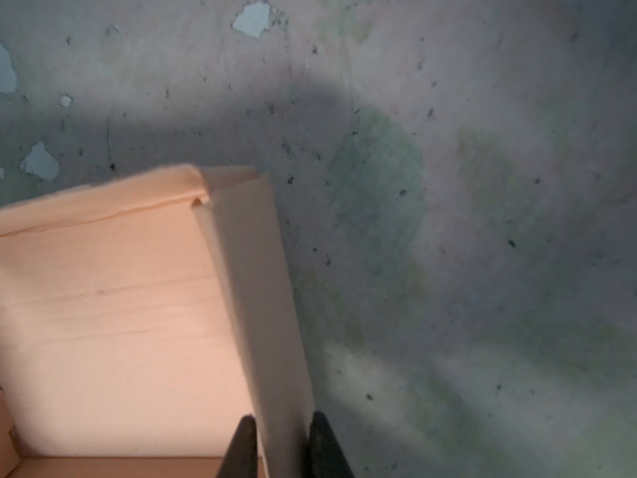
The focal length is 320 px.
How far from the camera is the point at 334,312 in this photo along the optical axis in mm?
120

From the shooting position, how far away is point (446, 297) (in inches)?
4.64

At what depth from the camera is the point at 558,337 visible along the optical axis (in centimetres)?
11.9

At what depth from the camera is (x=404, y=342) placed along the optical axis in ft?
0.397

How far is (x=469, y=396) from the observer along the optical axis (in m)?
0.124

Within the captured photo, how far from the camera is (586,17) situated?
103 millimetres

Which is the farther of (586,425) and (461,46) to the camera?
(586,425)

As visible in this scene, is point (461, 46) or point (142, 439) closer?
point (461, 46)

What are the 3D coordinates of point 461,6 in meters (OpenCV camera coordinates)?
(0.041, -0.064, 0.103)

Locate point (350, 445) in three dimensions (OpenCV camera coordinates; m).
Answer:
(0.012, 0.076, 0.129)

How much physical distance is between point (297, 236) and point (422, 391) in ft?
0.231

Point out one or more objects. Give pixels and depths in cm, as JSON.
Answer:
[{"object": "paper box", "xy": [118, 318], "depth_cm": 11.4}]

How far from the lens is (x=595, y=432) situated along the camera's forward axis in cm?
12.5

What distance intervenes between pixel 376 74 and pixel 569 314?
0.316ft

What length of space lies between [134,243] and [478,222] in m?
0.116

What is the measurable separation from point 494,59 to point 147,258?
0.409 ft
